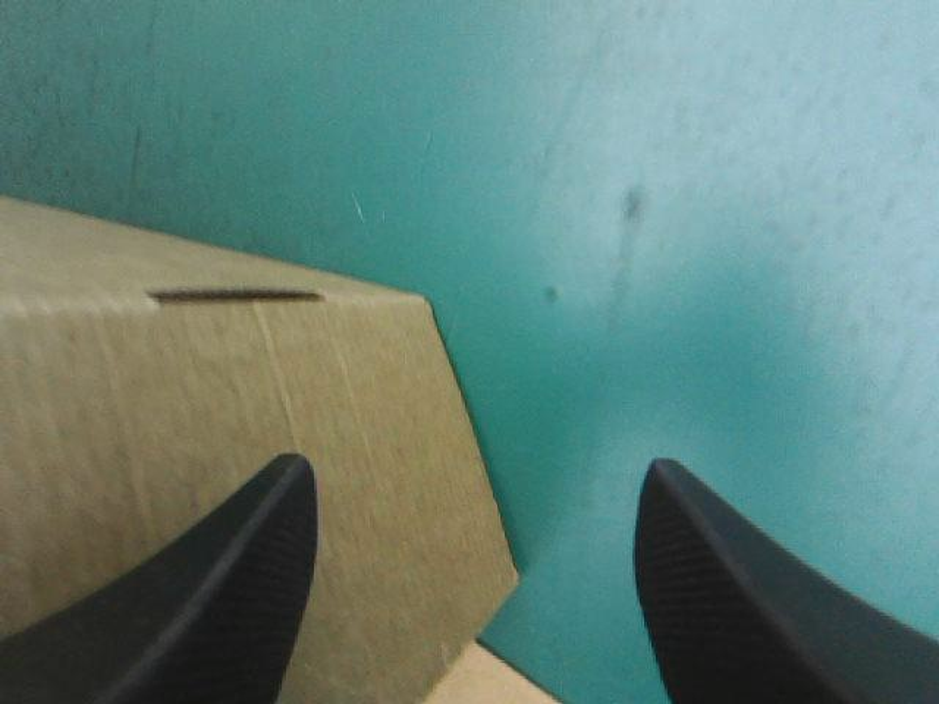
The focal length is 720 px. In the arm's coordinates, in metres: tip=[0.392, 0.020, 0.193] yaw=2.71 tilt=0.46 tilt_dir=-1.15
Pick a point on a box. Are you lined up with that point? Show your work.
Box: at (167, 363)
Spot straight below the gripper: (598, 398)
Error right in the image ≈ -0.055 m
Error up in the image ≈ 0.022 m
Image right, in the arm's axes = (cos(yaw), sin(yaw)) = (cos(2.71), sin(2.71)) = (-0.908, 0.418)
Image up, in the arm's axes = (-sin(yaw), cos(yaw)) = (-0.418, -0.908)
Move = error right × image right + error up × image up = -0.055 × (-0.908, 0.418) + 0.022 × (-0.418, -0.908) = (0.041, -0.043) m
Goal = tip + move = (0.392, 0.020) + (0.041, -0.043) = (0.433, -0.023) m
Length of the move = √(0.041² + (-0.043)²) = 0.059 m
Lined up (within 0.02 m)? 0.059 ≥ 0.02, so no
